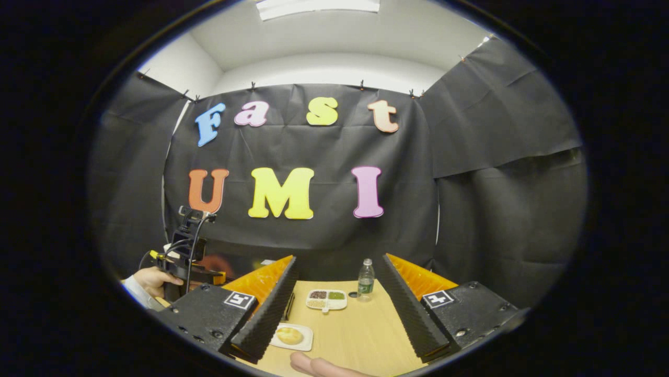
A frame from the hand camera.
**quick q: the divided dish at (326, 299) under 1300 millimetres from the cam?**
Yep

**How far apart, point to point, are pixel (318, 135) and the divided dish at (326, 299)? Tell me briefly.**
About 941 millimetres apart.

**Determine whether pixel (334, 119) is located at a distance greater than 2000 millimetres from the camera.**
Nope

